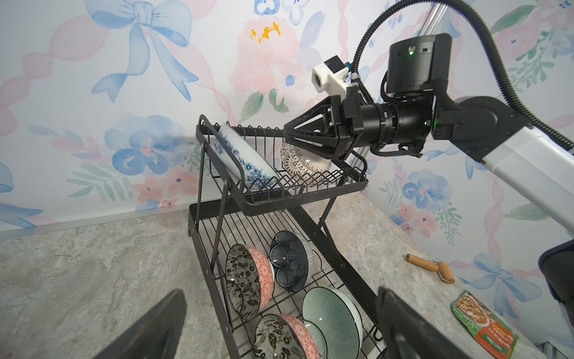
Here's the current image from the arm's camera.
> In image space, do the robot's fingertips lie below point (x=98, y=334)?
No.
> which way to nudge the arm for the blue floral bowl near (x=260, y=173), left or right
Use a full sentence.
Aligning the TCP with the blue floral bowl near (x=260, y=173) requires a shift to the left.
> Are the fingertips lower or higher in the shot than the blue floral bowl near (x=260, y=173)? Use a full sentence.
The fingertips are lower in the shot.
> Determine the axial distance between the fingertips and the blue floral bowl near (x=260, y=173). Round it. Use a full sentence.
The fingertips would draw level with the blue floral bowl near (x=260, y=173) after a forward move of 0.19 m.
